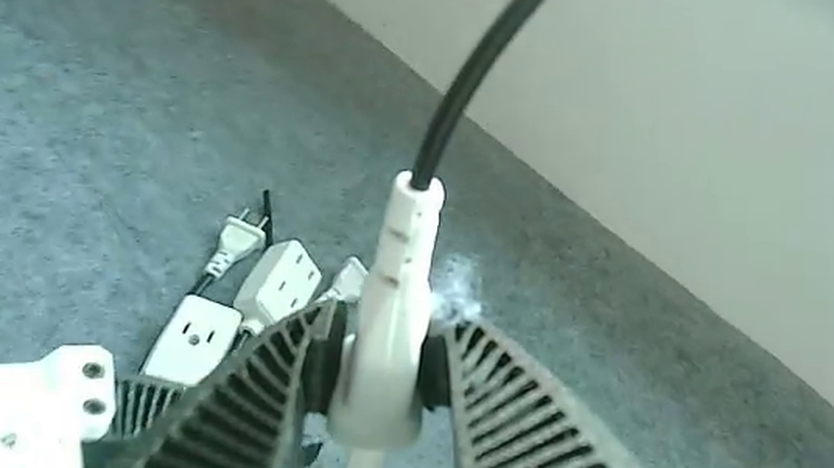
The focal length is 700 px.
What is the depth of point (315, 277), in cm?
37.1
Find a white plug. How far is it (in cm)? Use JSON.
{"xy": [280, 285], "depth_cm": 34.8}
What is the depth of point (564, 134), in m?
0.536
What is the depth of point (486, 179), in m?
0.517
